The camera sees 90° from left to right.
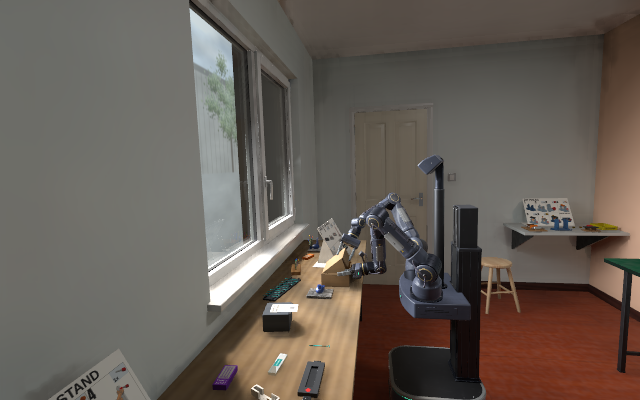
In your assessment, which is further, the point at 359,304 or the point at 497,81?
the point at 497,81

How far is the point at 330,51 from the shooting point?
10.957 ft

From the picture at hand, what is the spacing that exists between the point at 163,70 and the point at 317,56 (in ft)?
9.029

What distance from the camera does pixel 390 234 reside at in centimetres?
152.4

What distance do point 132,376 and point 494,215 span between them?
11.737ft

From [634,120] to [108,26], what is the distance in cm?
380.0

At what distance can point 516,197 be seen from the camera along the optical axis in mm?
3394

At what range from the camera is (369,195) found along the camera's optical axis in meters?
3.655

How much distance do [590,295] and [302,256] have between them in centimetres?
309.3

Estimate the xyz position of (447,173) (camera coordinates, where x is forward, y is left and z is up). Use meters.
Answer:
(3.482, -1.392, 0.289)

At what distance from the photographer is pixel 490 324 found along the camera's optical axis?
276.5 centimetres

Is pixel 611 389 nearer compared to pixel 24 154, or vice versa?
pixel 24 154

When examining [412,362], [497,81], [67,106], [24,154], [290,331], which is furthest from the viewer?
[497,81]

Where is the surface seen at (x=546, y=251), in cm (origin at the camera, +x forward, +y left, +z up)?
(340.5, -241.7, -55.0)

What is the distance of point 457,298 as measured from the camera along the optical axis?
157.7cm

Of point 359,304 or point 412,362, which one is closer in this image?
point 359,304

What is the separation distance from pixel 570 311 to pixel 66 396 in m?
3.711

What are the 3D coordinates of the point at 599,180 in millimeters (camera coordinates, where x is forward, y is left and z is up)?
(3194, -2798, 195)

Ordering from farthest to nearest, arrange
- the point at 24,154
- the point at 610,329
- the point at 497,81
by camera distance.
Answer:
the point at 497,81 → the point at 610,329 → the point at 24,154

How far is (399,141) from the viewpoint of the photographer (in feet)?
11.592

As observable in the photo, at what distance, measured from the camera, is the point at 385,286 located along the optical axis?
3.697 m

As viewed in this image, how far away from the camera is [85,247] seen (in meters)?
0.739

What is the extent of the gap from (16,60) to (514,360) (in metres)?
2.917
